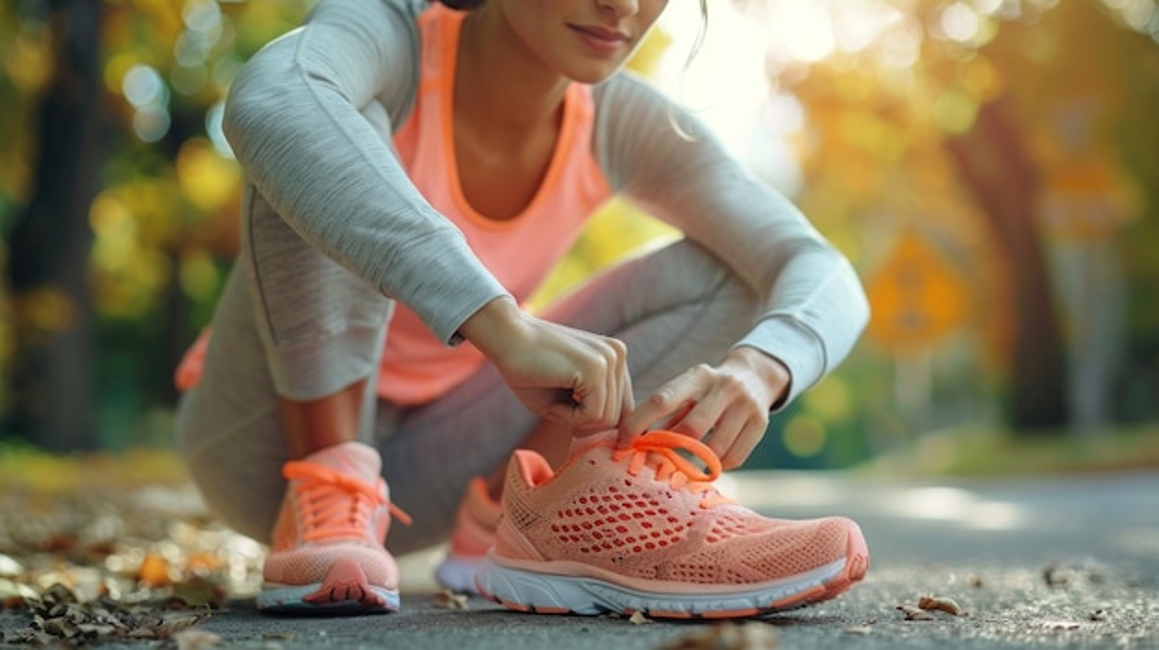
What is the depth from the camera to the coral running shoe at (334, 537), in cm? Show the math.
Edges: (335, 445), (335, 612)
True size across the line of sight ≈ 26.6 cm
Size in the image = 612 − 445 = 167 px
Focal length ≈ 1410 px
Depth = focal length × true size / size in the image = 1410 × 26.6 / 167 = 224.6 cm
